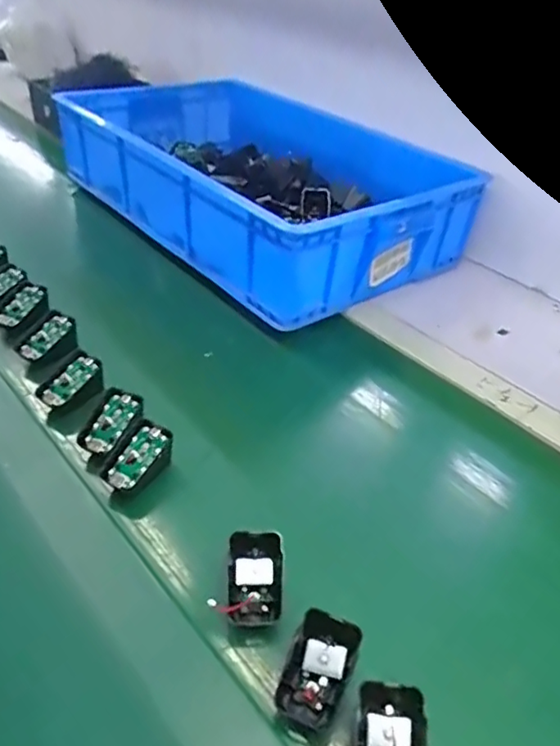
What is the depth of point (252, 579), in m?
0.431
